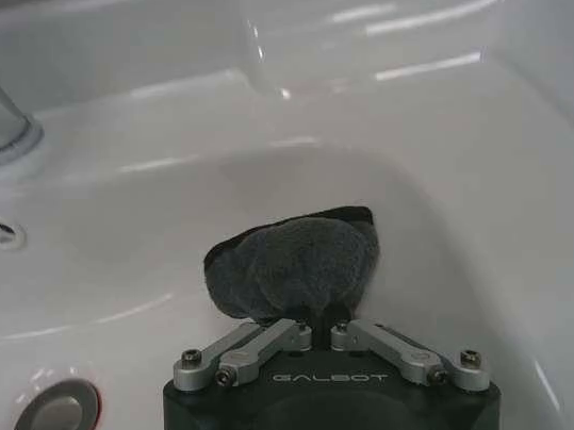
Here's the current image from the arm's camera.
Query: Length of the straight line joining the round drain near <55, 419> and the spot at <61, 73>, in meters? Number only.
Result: 0.248
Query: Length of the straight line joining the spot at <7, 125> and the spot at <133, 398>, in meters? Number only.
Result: 0.209
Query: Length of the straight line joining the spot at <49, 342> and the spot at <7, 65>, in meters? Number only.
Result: 0.205
